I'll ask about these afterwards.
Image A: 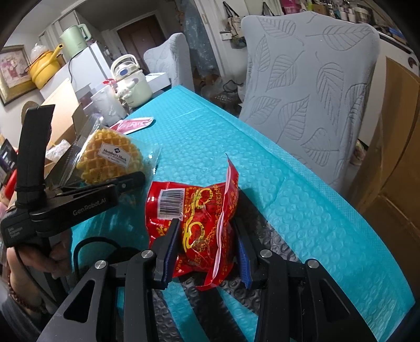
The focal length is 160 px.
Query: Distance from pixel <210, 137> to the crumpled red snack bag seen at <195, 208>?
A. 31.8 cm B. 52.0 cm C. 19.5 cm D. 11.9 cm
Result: D
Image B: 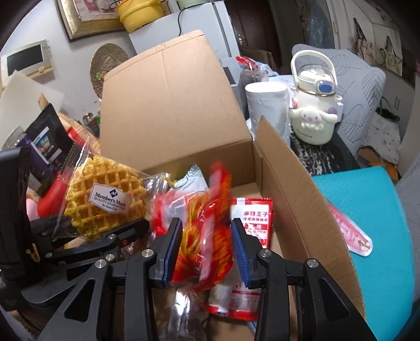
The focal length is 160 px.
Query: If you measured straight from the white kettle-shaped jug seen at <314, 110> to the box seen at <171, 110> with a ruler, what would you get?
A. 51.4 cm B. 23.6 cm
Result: B
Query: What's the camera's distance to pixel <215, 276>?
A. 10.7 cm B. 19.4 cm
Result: A
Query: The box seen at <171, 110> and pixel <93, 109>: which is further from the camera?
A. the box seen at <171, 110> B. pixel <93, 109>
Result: B
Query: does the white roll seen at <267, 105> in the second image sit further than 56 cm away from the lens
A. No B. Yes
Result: A
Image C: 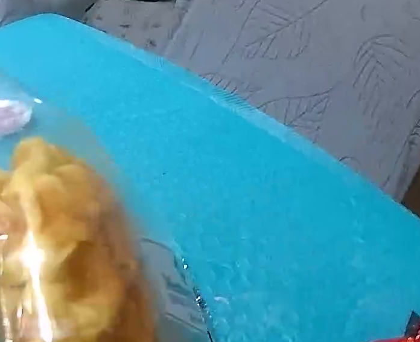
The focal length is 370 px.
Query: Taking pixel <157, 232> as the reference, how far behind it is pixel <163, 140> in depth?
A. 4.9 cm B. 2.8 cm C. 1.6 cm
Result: A
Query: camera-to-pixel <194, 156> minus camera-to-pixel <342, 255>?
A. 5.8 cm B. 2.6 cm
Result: B
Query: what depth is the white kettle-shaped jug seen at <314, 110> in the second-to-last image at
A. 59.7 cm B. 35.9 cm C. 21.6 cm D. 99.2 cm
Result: C
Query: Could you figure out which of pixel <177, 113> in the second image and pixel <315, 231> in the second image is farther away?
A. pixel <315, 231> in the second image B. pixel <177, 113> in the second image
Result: B
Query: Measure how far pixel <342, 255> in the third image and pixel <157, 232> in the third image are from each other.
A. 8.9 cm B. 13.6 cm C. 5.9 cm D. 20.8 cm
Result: A
